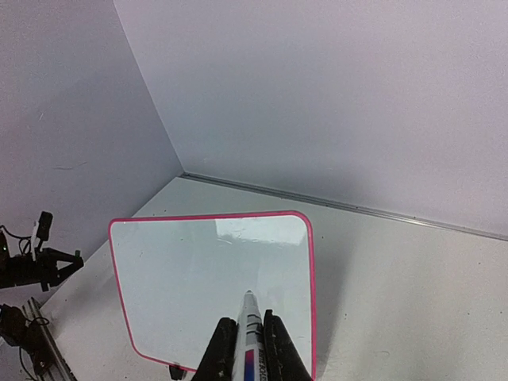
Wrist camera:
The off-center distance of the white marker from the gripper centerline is 2 mm left.
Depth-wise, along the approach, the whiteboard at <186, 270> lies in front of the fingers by 235 mm.
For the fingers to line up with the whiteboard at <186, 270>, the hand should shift 95 mm left.
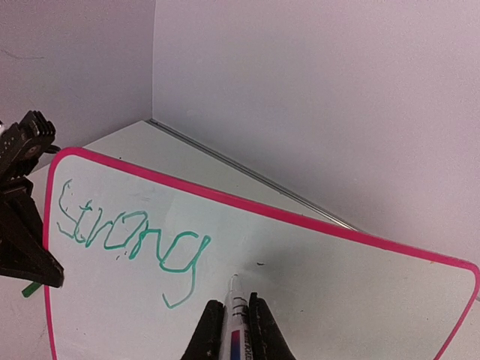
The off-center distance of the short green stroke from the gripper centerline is 64 mm left.
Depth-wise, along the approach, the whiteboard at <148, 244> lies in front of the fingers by 68 mm.
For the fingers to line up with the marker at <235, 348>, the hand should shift 2 mm left.
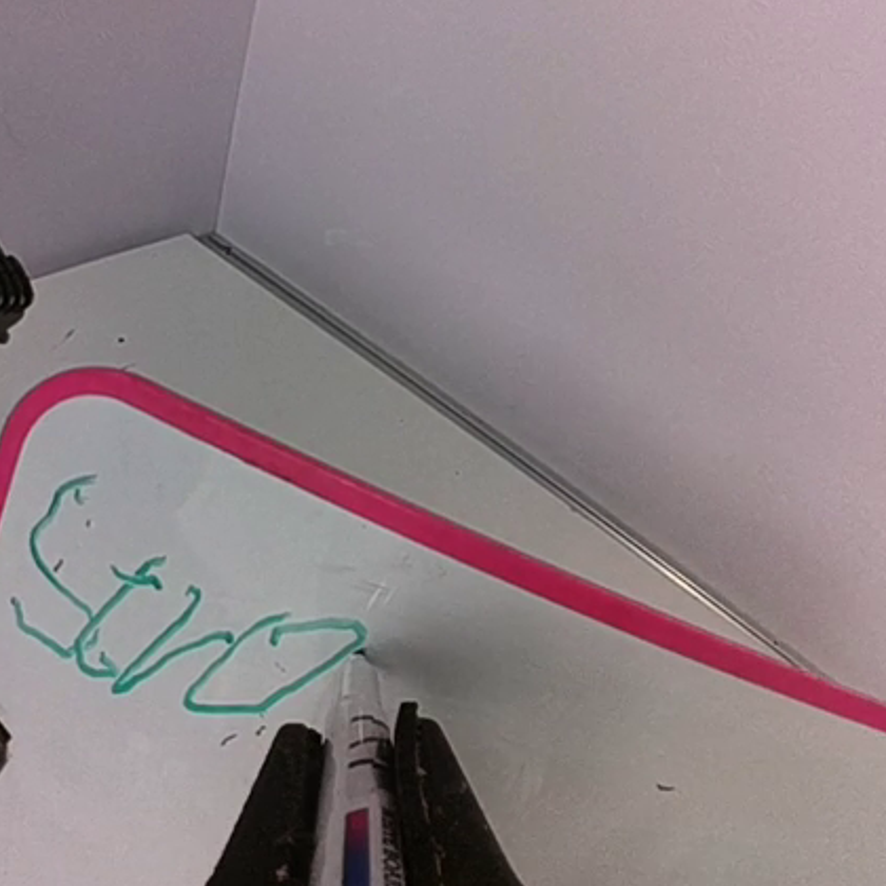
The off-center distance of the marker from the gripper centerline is 2 mm left.
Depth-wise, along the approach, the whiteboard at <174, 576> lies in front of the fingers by 54 mm.
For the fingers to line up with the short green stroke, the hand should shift 44 mm left.
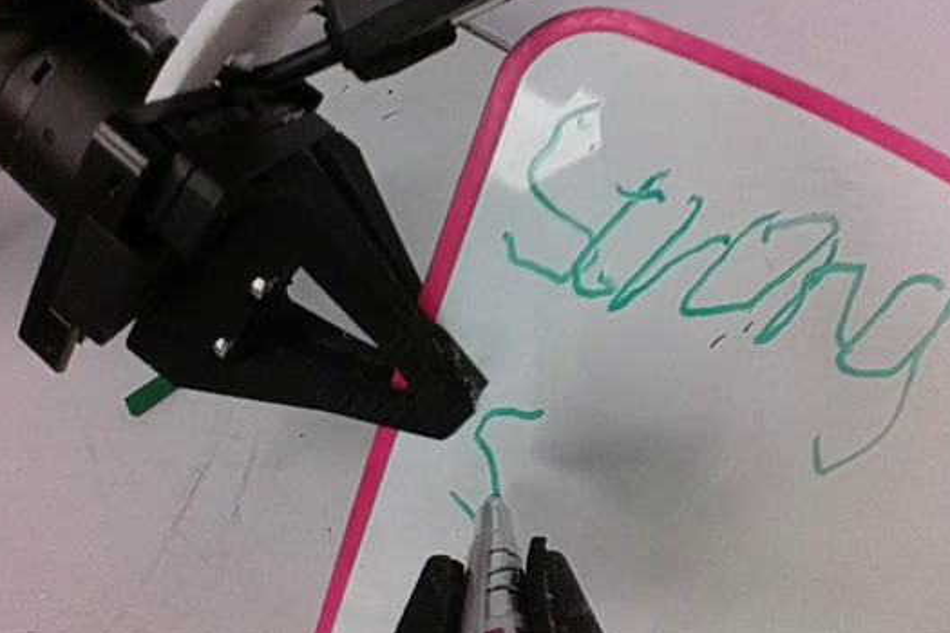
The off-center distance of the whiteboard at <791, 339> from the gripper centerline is 72 mm right.
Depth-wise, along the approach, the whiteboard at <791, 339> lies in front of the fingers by 58 mm.
